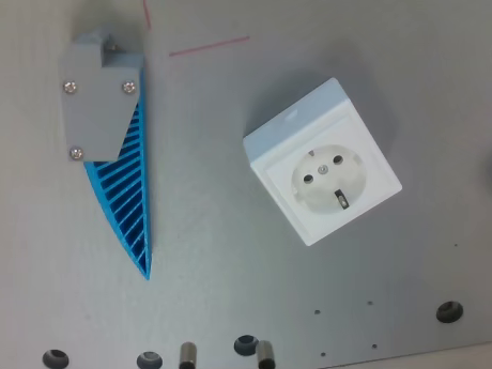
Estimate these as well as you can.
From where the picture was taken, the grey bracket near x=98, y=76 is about 32.8cm away.
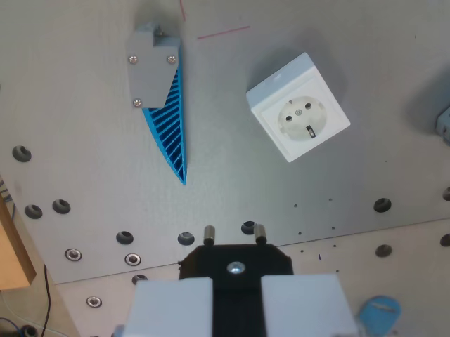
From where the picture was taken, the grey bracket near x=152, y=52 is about 33.0cm away.
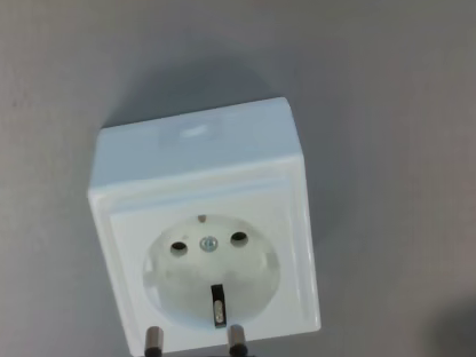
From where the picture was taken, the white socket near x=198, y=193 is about 19.0cm away.
